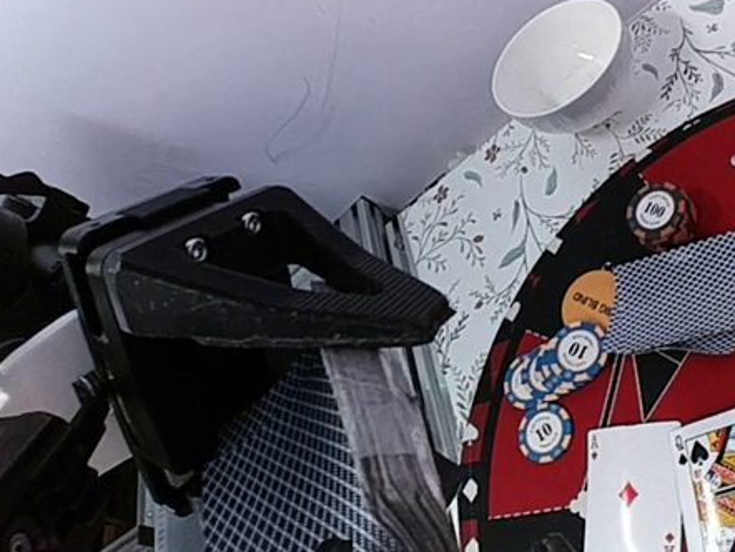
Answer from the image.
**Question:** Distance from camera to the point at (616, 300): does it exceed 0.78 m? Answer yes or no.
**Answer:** no

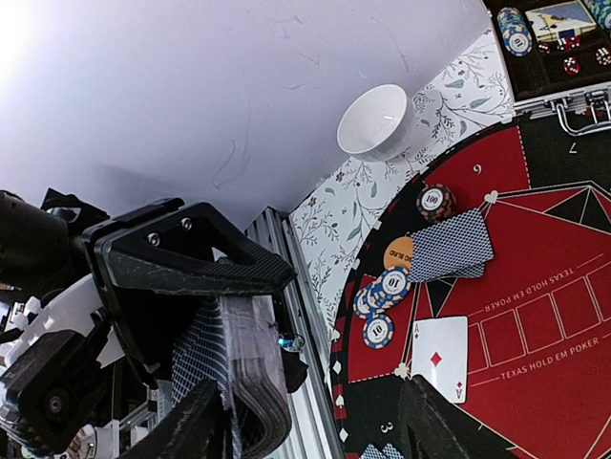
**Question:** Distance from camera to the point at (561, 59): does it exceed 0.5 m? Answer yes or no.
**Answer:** no

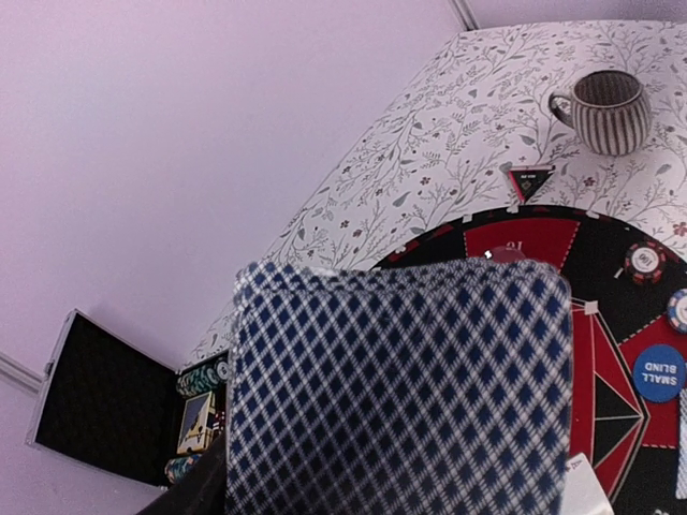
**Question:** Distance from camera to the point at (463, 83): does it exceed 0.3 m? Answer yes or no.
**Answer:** yes

